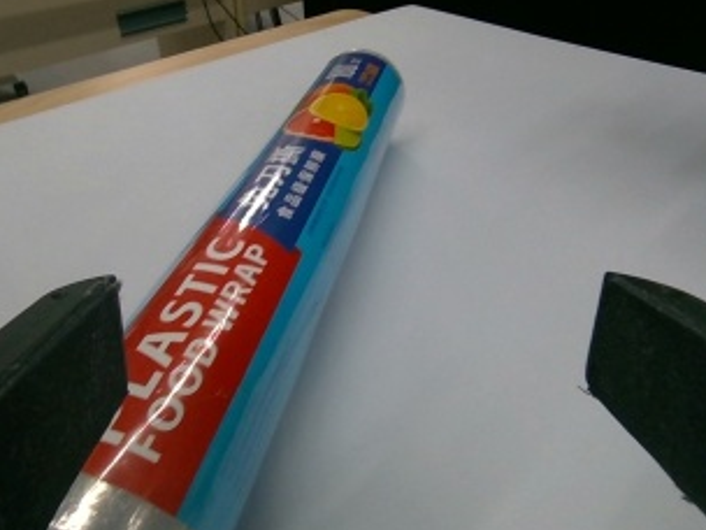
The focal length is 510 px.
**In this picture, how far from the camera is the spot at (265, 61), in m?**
0.461

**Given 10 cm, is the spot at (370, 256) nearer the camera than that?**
No.

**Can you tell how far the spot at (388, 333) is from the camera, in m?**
0.219

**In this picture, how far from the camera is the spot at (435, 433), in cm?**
18.4

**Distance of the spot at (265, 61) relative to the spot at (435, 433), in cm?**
38.8

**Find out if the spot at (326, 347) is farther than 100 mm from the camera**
Yes.

